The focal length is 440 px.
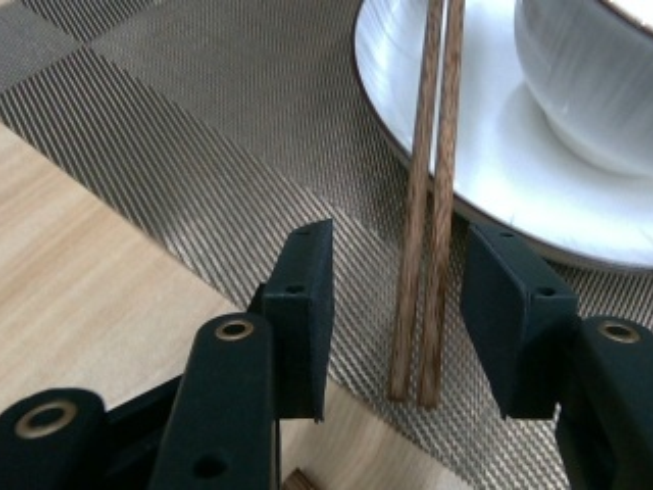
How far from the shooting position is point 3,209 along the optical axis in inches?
6.48

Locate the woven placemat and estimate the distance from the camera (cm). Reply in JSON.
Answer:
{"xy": [182, 131], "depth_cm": 18.2}

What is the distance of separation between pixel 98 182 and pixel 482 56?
0.167 meters

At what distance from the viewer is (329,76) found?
19.8 cm

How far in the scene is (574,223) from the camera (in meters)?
0.150

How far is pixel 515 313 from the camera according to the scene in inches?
2.95

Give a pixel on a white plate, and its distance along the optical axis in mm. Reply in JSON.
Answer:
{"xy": [539, 192], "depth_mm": 157}

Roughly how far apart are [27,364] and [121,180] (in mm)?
69

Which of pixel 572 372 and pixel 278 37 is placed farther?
pixel 278 37

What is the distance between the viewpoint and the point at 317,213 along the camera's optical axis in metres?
0.162

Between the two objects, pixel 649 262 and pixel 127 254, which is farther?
pixel 127 254

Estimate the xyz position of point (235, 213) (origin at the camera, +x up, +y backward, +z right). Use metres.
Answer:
(0.011, -0.163, -0.032)

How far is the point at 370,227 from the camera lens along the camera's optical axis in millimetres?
159

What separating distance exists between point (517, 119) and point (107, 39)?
18.7 cm

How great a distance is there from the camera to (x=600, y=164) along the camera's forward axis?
153 millimetres

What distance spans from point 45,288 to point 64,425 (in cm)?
10.9

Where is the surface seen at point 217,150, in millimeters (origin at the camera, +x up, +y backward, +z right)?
(37, -178, -42)

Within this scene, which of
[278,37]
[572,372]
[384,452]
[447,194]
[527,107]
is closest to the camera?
[572,372]

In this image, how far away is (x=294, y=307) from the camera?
0.075m
